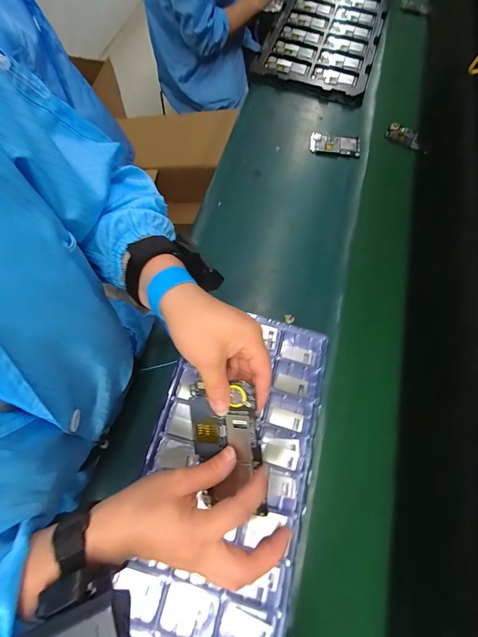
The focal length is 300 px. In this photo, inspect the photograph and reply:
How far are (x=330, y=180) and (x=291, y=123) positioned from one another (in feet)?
0.662

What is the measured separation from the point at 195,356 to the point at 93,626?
18.4cm

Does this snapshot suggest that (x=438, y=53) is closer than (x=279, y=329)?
No

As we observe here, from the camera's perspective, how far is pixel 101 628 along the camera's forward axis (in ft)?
0.626

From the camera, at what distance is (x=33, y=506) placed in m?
0.234

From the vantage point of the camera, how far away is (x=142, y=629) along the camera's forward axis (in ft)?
1.051

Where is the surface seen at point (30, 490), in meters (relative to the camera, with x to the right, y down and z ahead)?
(-0.155, 0.128, 0.223)

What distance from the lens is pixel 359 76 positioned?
2.807 ft

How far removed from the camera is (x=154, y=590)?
0.352 m

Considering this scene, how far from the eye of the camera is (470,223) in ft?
2.591

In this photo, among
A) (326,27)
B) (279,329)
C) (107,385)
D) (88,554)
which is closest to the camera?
(88,554)

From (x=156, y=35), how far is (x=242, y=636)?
146.2 cm

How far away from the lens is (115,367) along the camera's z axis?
12.19 inches

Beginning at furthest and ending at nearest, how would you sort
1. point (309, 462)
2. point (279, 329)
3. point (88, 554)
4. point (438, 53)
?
point (438, 53)
point (279, 329)
point (309, 462)
point (88, 554)

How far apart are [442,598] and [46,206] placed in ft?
2.829

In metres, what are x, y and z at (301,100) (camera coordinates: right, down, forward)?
(0.172, -0.595, 0.820)

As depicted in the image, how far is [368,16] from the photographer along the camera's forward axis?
94.5 cm

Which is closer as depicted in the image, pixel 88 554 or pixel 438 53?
pixel 88 554

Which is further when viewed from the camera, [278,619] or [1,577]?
[278,619]

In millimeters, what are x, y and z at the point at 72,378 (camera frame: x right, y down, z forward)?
(-138, 49, 248)

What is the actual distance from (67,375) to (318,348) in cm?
33.2

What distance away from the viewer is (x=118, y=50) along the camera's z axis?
1496 mm

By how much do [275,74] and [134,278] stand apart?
876 mm
